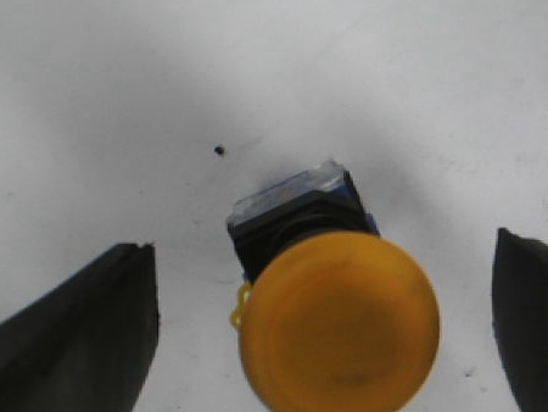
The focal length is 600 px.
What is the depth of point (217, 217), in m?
0.181
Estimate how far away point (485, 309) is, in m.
0.199
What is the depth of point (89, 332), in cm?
8.6
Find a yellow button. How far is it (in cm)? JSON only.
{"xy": [341, 324], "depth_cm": 11.0}
